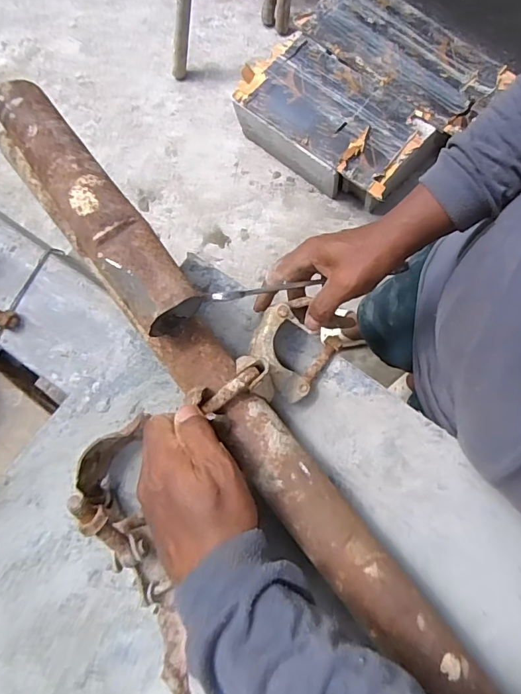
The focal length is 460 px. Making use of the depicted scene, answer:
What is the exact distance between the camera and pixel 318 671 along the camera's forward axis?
0.29 metres

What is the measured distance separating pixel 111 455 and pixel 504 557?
0.36 m

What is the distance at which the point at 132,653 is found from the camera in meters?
0.47

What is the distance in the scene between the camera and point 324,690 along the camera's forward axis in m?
0.28

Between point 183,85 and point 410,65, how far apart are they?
0.80 m

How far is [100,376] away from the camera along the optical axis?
500 mm

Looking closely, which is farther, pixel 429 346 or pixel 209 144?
pixel 209 144

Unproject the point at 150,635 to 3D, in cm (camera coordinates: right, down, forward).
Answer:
(-7.5, 21.8, 46.4)

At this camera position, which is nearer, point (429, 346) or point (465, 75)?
point (429, 346)

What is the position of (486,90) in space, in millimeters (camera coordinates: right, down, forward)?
(679, -777, 1126)

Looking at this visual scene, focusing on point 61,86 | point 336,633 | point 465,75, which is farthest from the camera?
point 61,86

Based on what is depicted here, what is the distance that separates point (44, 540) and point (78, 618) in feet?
0.23

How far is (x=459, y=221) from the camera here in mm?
363

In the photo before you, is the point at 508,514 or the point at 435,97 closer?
the point at 508,514

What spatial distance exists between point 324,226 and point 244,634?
1.24 m

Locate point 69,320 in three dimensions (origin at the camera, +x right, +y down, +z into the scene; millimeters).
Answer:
(-184, -43, 522)

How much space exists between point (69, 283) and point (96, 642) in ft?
1.03

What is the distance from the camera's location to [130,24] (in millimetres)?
1611

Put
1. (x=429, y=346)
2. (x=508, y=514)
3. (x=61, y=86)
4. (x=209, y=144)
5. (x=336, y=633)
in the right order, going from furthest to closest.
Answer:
1. (x=61, y=86)
2. (x=209, y=144)
3. (x=429, y=346)
4. (x=508, y=514)
5. (x=336, y=633)

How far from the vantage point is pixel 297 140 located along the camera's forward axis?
1.22 m

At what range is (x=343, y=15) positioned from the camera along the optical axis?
1.23 m

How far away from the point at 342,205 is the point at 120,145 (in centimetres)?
78.0

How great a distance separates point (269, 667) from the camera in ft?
0.97
